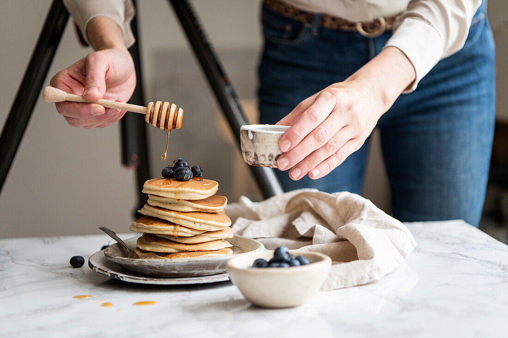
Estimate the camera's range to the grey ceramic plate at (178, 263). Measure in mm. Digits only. 828
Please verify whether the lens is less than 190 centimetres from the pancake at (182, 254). yes
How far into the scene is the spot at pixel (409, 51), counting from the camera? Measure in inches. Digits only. 40.4
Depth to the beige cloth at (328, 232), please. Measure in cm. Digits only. 98.0
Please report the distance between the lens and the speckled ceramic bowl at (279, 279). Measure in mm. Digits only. 757
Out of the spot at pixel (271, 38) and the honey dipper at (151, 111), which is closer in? honey dipper at (151, 111)
